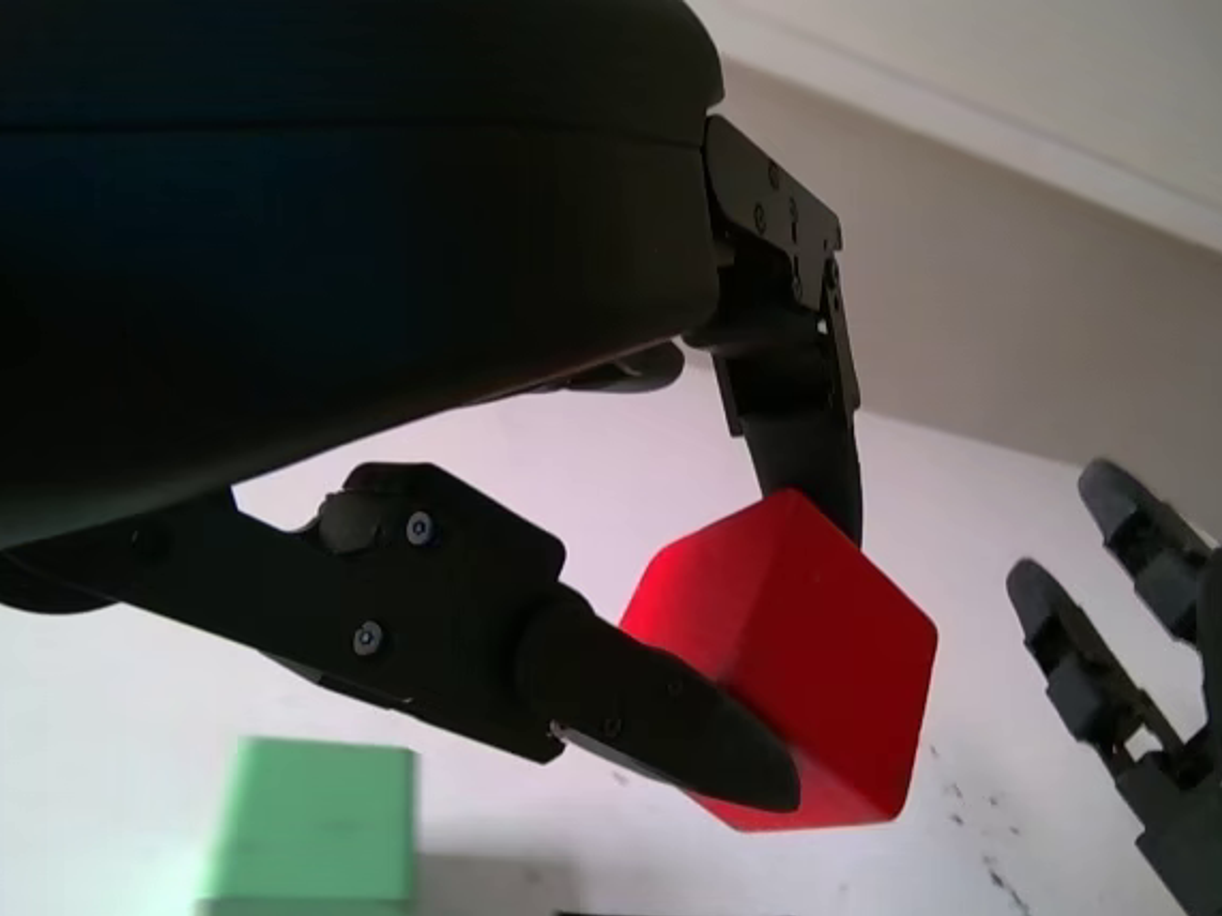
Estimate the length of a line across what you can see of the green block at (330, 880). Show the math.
Real span ≈ 4.3 cm
Opposite edges: (207, 872), (414, 886)
Span in pixels = √((414 − 207)² + (886 − 872)²) = 207 px
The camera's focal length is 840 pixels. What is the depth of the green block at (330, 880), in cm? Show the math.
Depth = focal length × real span ÷ span in pixels = 840 × 4.3 ÷ 207 = 17.4 cm
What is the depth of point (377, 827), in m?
0.197
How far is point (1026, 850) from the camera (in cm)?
33.9
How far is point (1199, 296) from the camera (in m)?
0.662
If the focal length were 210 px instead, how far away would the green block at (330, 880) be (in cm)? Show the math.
Depth = focal length × real span ÷ span in pixels = 210 × 4.3 ÷ 207 = 4.4 cm
